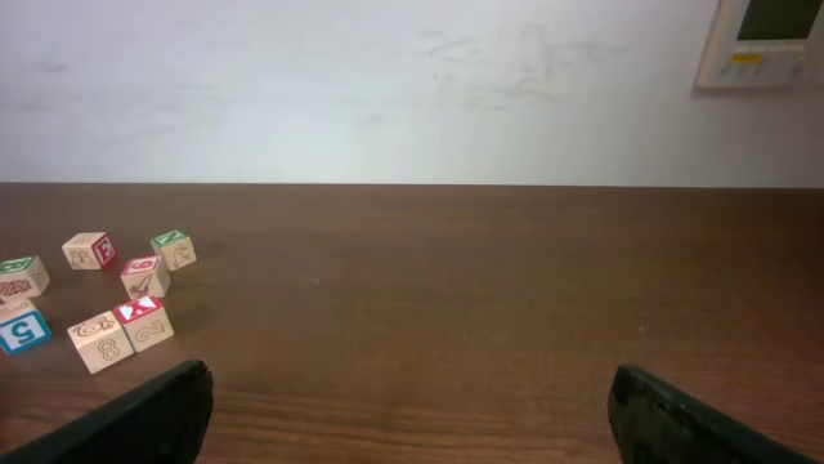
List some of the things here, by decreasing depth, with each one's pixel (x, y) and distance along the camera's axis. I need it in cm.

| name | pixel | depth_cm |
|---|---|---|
| white wall-mounted control panel | [751, 43] | 49.4 |
| wooden alphabet block | [94, 250] | 43.9 |
| wooden alphabet block | [175, 246] | 43.9 |
| wooden alphabet block | [140, 277] | 38.9 |
| wooden alphabet block | [144, 320] | 33.6 |
| wooden alphabet block | [101, 340] | 31.4 |

